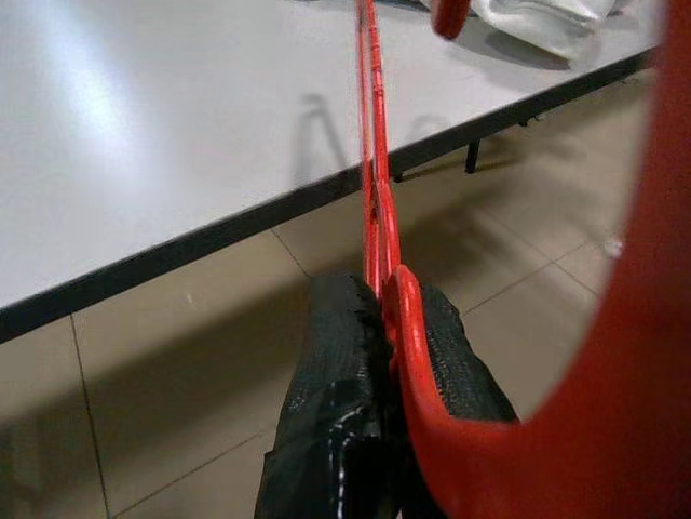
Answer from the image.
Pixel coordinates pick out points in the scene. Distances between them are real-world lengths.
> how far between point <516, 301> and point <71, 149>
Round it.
That's roughly 0.96 m.
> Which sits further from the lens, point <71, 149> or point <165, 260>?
Farther: point <71, 149>
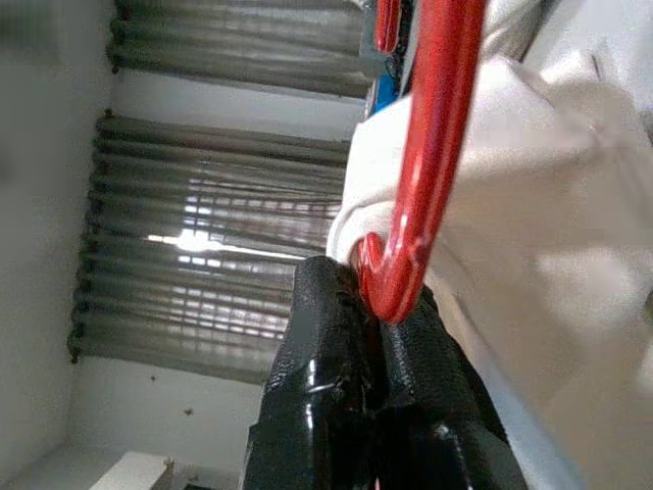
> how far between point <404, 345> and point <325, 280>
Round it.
That's roughly 0.02 m.
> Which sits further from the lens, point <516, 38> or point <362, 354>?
Farther: point <516, 38>
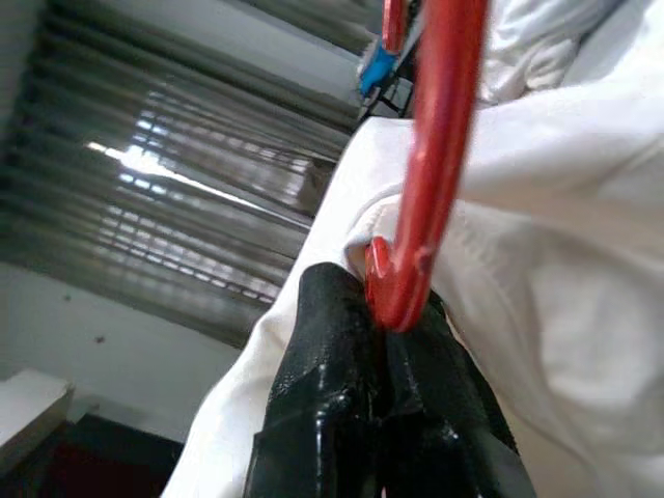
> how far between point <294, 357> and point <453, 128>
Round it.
That's roughly 0.04 m.
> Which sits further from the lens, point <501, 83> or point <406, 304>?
Farther: point <501, 83>
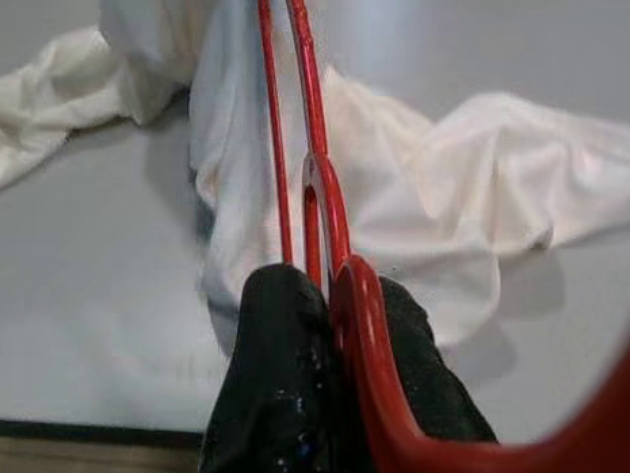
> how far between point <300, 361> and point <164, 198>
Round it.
That's roughly 0.23 m.
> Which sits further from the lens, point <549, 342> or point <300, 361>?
Farther: point <549, 342>
